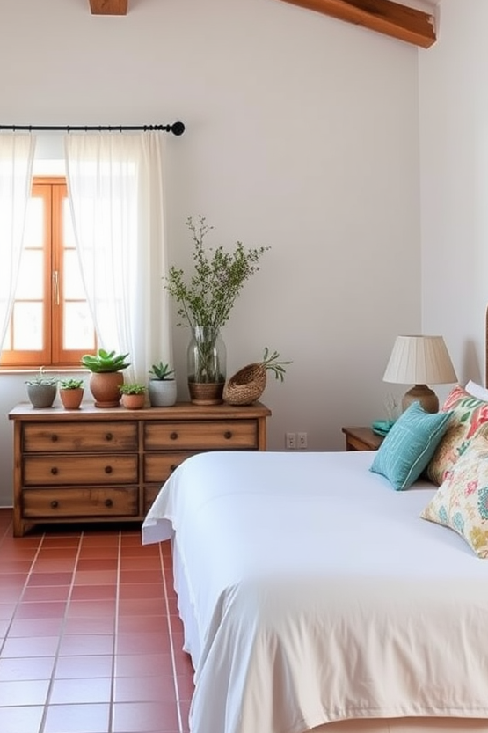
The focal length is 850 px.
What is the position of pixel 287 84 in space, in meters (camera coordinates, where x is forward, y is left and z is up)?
(5.12, -0.26, 1.70)

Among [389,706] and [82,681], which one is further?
[82,681]

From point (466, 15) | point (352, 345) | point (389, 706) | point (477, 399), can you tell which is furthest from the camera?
point (352, 345)

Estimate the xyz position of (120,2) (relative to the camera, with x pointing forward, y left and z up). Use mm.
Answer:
(4733, 707, 2081)

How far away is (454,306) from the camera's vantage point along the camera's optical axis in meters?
4.80

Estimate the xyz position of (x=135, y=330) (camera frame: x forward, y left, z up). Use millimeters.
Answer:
(4888, 630, 211)

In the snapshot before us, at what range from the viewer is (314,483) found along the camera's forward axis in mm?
3103

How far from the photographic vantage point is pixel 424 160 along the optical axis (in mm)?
5175

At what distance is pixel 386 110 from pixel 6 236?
7.90 ft

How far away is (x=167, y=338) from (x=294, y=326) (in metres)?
0.80

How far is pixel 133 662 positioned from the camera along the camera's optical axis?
2945 mm

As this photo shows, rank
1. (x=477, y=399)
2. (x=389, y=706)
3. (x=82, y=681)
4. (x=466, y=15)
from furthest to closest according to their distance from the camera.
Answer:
(x=466, y=15) → (x=477, y=399) → (x=82, y=681) → (x=389, y=706)

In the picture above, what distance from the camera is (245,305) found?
514 centimetres

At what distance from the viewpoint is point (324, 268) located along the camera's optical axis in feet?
17.1

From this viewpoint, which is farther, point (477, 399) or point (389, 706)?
point (477, 399)

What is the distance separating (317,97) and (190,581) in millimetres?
3461

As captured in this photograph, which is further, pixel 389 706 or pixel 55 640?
pixel 55 640

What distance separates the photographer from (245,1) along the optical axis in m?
5.06

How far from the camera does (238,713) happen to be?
1.90 meters

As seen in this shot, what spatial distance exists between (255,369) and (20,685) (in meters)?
2.41

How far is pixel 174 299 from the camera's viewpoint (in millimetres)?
5006

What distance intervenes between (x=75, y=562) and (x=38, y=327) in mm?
1616

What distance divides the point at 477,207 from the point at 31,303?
8.48ft
